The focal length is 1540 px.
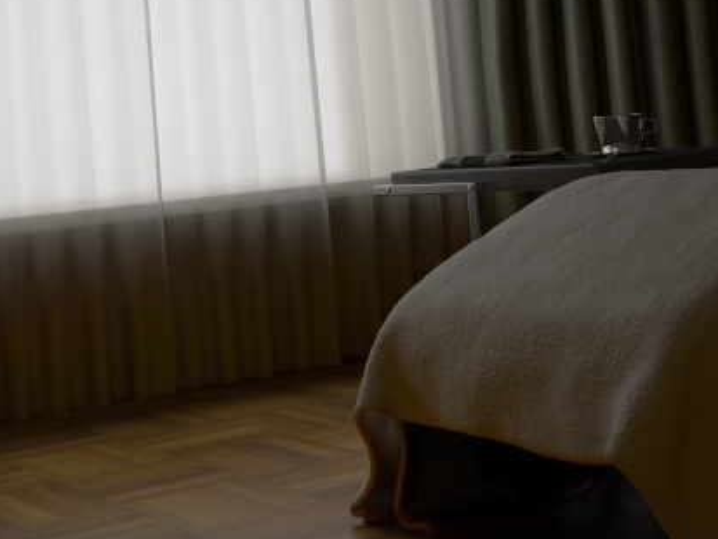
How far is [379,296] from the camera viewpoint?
3925 mm

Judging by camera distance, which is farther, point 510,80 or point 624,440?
point 510,80

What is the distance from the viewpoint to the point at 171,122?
11.8 ft

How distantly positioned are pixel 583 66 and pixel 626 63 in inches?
4.3

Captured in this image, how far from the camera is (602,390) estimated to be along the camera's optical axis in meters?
2.02

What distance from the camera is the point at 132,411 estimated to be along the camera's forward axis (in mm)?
3631

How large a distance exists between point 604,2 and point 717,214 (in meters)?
1.87

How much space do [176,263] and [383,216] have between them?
617 mm

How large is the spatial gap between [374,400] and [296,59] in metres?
1.62

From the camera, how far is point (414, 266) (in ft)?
13.3

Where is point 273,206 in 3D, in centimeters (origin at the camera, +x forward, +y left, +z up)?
(379, 21, 16)

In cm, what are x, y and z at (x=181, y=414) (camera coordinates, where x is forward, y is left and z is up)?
(355, 40, -33)

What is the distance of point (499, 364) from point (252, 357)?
1649mm

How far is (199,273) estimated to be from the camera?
12.1ft

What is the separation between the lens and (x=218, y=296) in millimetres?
3672

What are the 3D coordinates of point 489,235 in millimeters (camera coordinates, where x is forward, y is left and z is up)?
(2475, -203, 56)

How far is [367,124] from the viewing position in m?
3.95

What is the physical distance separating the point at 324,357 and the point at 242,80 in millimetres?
711

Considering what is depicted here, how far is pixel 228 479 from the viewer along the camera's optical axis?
2.88 metres
